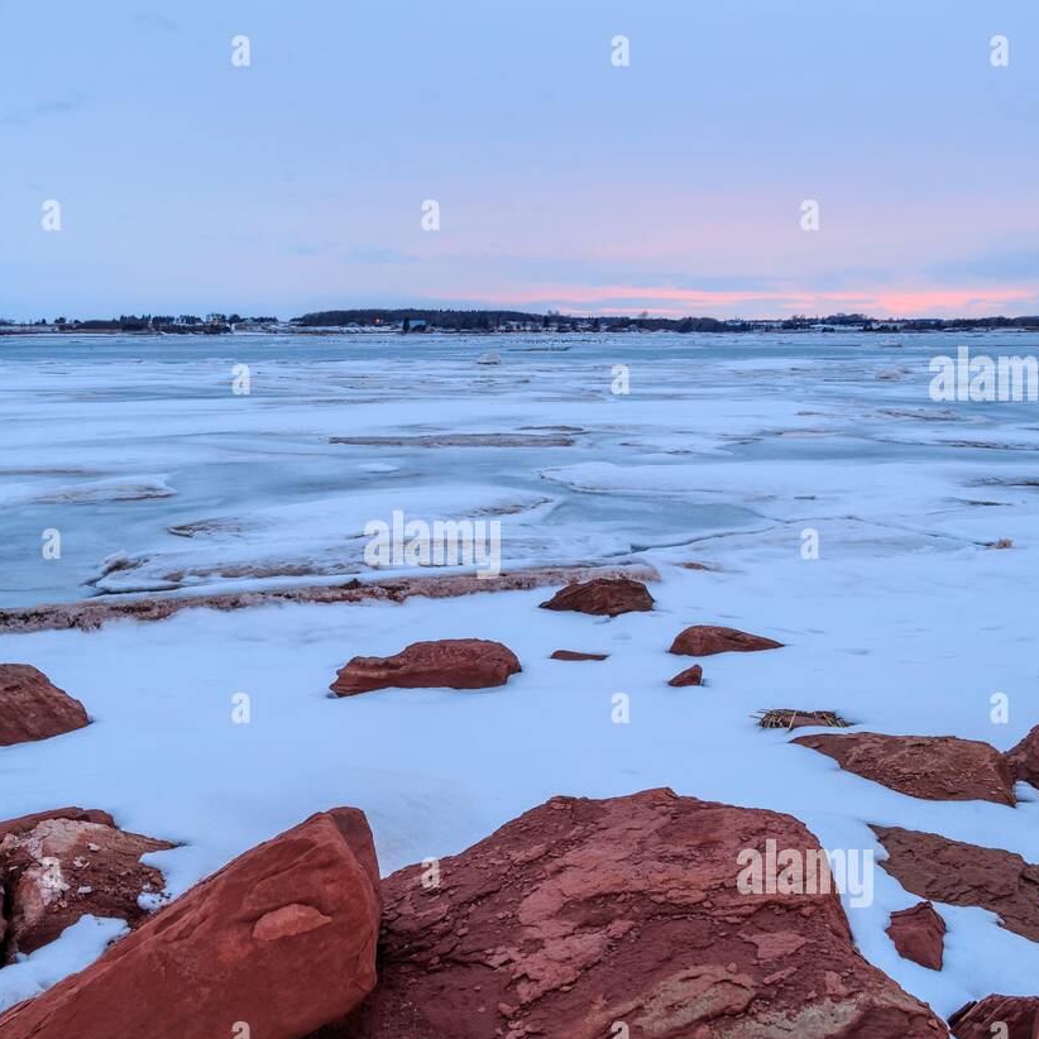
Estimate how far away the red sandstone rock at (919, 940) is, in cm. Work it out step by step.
Opposite edges: (923, 901), (923, 968)
Physical size ≈ 18.7 cm
Size in the image = 968 − 901 = 67 px
Focal length ≈ 1050 px
Distance from the camera = focal length × physical size / size in the image = 1050 × 18.7 / 67 = 293.1 cm
